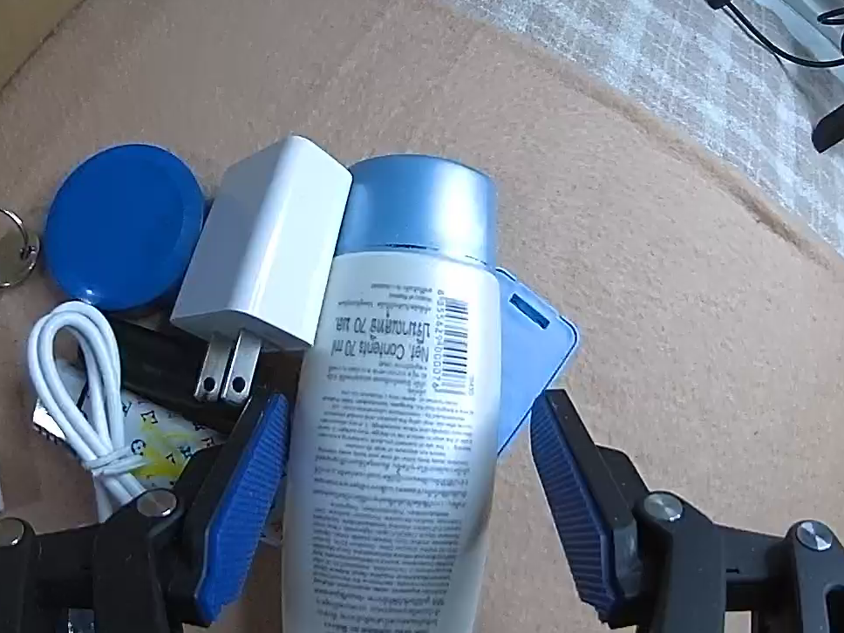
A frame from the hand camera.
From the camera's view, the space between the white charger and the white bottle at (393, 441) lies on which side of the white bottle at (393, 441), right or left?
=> left
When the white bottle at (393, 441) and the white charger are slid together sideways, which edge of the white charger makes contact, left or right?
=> right
